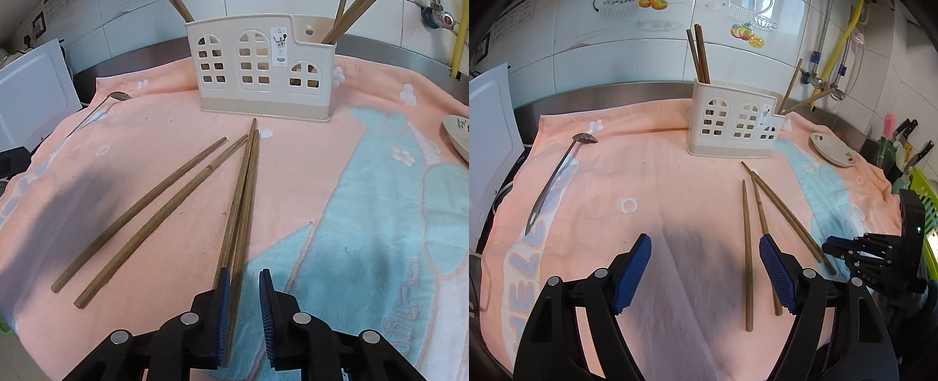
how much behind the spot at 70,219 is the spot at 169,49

209 mm.

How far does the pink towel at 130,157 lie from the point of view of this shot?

267 mm.

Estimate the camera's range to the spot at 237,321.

118 mm.

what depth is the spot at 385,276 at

123 mm.

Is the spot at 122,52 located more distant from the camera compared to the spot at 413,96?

Yes.

